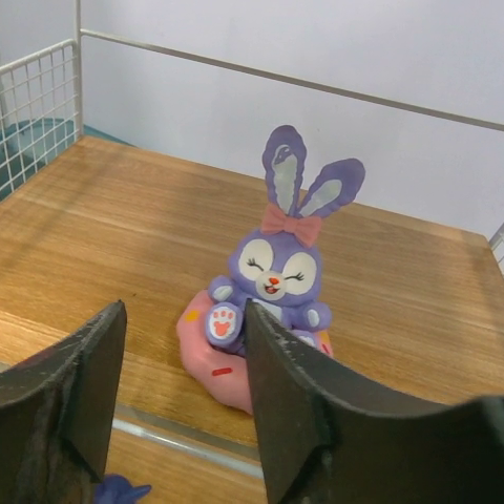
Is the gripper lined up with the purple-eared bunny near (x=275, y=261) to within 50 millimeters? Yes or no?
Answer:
Yes.
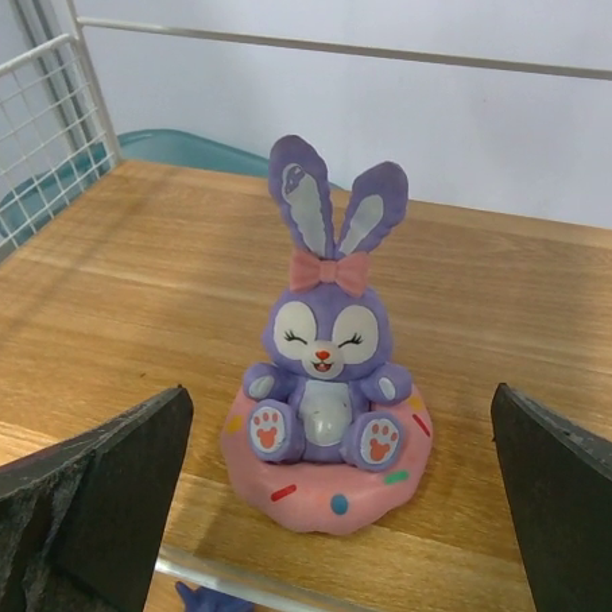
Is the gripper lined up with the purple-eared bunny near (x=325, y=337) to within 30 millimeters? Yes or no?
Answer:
Yes.
